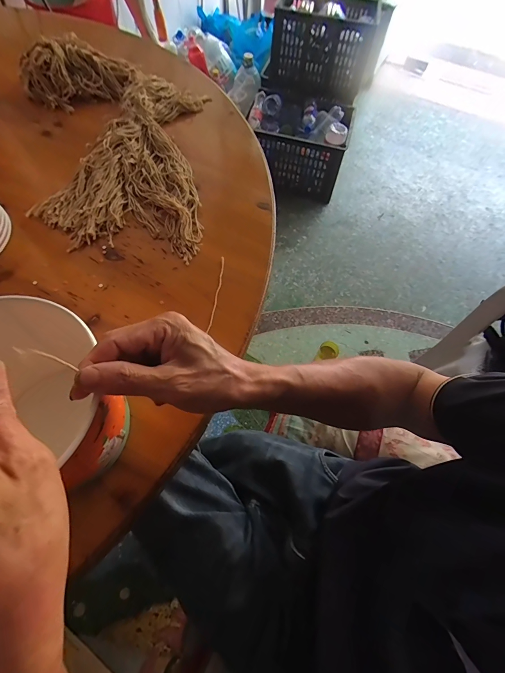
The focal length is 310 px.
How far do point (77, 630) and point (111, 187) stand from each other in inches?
43.71

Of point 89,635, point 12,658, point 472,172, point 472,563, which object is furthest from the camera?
point 472,172

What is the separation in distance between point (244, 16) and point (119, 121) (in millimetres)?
2163

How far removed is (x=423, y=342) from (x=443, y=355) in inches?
19.11

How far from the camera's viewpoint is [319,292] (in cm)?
136.1

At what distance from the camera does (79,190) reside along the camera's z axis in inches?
18.92

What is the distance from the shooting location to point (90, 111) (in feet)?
1.917

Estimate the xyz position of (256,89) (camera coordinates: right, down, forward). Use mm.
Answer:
(17, -1136, 1422)

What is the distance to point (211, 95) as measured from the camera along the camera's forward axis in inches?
24.80

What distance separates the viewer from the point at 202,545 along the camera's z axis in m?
0.378

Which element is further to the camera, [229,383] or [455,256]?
[455,256]

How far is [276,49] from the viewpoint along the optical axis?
1341mm

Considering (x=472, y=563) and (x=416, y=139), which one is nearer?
(x=472, y=563)

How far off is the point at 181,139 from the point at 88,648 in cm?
123.1

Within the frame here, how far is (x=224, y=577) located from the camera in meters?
0.368

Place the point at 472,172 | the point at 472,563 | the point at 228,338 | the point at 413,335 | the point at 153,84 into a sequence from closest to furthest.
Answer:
1. the point at 472,563
2. the point at 228,338
3. the point at 153,84
4. the point at 413,335
5. the point at 472,172

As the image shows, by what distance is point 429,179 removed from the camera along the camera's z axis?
68.14 inches

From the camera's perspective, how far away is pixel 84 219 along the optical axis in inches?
18.13

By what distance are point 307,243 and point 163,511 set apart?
4.283 feet

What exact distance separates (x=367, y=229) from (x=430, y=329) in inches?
22.84

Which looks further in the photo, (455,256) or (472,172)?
(472,172)

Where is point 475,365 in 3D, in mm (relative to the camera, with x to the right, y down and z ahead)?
(553, 71, 768)

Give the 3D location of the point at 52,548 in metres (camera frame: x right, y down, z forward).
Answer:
(-0.094, 0.099, 0.145)
